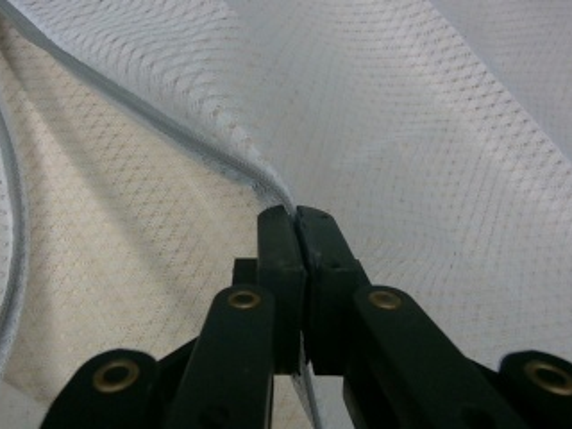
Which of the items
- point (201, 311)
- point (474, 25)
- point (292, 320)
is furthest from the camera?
point (474, 25)

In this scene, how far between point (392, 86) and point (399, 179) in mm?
56

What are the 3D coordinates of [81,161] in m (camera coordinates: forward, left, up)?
(0.183, 0.100, 0.026)

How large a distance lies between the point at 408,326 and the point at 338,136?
0.155m

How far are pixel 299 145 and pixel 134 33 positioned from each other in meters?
0.097

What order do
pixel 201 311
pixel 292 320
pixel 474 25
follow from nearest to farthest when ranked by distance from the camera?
pixel 292 320
pixel 201 311
pixel 474 25

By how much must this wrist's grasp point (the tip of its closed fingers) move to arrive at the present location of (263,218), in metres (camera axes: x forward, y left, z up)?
(-0.001, 0.007, 0.005)

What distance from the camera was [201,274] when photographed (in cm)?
17.8

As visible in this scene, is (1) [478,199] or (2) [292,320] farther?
(1) [478,199]

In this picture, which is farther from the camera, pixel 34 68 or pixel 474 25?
pixel 474 25

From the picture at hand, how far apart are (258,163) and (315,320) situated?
9.6 cm

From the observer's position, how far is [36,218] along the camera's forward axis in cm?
17.3

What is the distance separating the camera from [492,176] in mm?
216

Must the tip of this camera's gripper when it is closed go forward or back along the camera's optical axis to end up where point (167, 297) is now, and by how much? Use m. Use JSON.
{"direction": "forward", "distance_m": 0.061}

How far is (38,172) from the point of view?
0.181 meters

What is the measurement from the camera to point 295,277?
0.079 m

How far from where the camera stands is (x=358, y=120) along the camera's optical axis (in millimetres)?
215

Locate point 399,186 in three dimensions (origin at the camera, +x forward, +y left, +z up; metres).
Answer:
(0.209, -0.059, 0.015)

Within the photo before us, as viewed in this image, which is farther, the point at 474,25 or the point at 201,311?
the point at 474,25

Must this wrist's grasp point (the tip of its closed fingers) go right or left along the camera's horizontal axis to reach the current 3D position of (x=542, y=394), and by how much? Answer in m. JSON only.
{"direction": "right", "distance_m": 0.034}

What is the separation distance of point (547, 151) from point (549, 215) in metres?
0.034

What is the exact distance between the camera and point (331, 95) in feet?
0.703

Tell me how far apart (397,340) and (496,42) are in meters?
0.245

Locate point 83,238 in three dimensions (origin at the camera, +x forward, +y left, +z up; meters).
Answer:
(0.174, 0.095, -0.011)

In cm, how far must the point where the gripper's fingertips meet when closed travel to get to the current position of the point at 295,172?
8.9

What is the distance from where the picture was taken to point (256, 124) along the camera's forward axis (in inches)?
7.56

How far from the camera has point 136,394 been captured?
0.170ft
